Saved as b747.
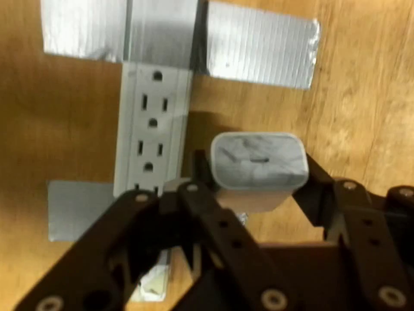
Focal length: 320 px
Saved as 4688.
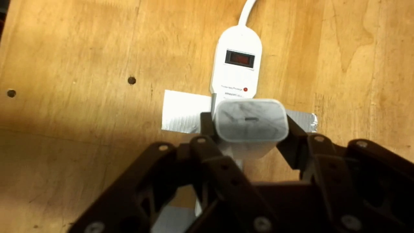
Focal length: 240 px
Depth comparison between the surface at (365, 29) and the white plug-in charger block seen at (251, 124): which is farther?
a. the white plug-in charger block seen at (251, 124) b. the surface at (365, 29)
b
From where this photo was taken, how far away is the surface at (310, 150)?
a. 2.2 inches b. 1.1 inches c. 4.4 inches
c
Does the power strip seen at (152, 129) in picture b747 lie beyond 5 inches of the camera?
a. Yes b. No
a
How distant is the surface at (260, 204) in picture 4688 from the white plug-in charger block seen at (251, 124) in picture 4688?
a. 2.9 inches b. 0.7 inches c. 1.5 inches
a
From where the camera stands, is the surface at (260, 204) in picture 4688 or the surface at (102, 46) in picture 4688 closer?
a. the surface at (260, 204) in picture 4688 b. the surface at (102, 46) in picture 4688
a
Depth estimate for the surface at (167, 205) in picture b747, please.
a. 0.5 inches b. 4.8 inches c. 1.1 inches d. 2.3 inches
b
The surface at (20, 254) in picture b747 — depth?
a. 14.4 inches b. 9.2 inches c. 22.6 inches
b
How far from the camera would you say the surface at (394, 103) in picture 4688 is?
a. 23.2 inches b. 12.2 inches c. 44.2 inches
b
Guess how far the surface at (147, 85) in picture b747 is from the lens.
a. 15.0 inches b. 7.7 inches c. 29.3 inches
b
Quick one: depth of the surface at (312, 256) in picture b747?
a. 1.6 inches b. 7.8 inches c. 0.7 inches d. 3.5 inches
d
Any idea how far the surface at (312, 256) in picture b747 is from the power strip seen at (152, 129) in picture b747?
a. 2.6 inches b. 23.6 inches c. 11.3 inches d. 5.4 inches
d
